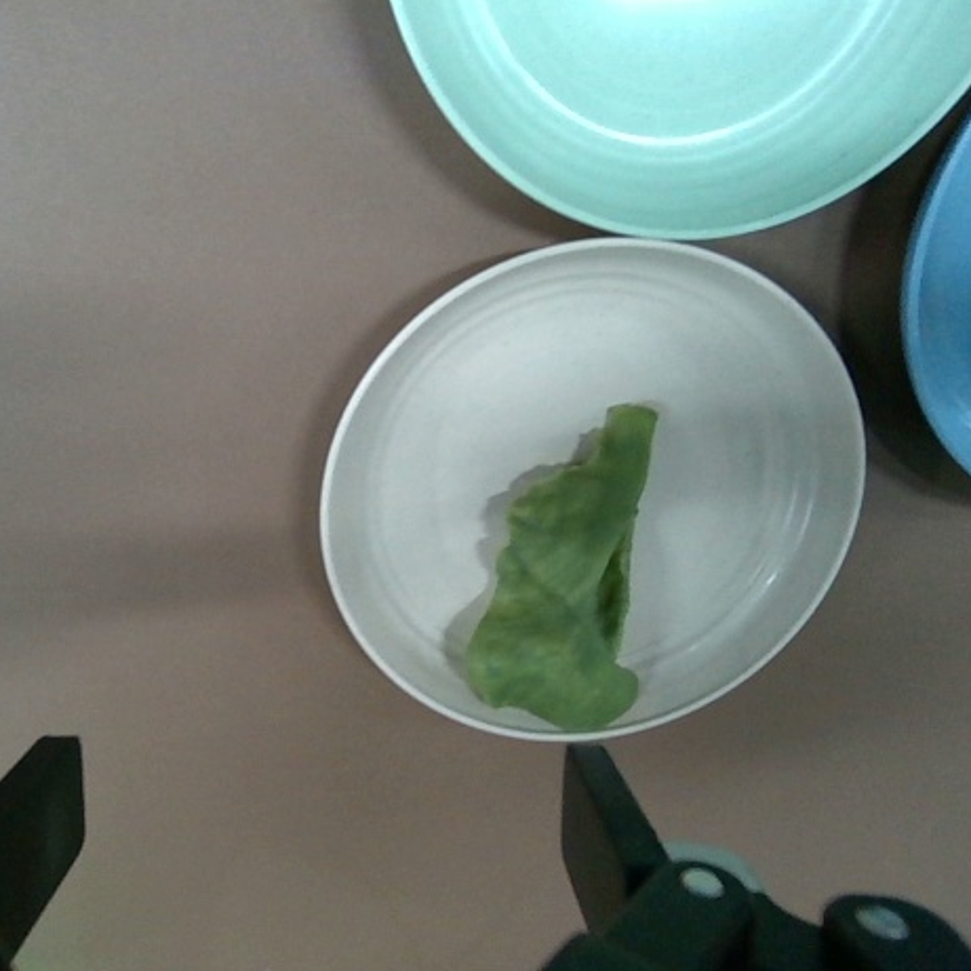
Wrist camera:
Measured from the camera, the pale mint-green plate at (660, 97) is twenty-six centimetres away.
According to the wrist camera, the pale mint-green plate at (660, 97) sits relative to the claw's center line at seventeen centimetres up.
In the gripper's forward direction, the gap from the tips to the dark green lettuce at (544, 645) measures thirteen centimetres.
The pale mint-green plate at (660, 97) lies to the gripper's right.
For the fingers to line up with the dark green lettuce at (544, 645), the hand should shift seven centimetres right.
